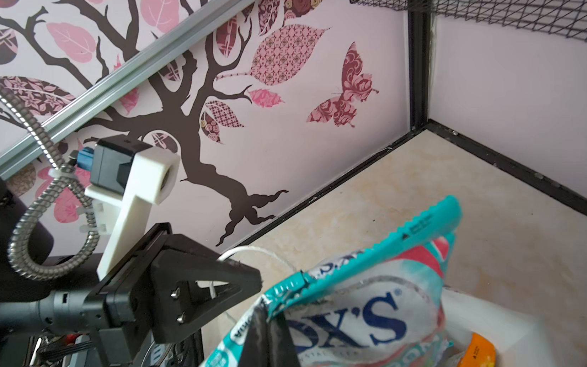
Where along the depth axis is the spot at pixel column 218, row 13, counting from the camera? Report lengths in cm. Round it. Estimated at 35 centimetres.
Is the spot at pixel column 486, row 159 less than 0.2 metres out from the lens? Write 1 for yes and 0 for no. 0
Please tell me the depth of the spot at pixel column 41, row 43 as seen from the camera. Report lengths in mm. It's roughly 304 millimetres from the lens.
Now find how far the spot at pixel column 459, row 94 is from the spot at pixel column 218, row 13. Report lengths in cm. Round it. The distance is about 53 centimetres.
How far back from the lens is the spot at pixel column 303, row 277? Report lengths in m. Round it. 0.09 metres.
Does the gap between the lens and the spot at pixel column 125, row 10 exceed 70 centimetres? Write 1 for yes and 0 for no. 0
